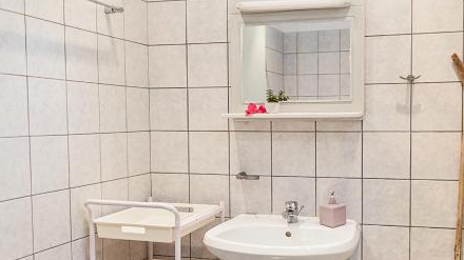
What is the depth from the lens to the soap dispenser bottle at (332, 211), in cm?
248.6
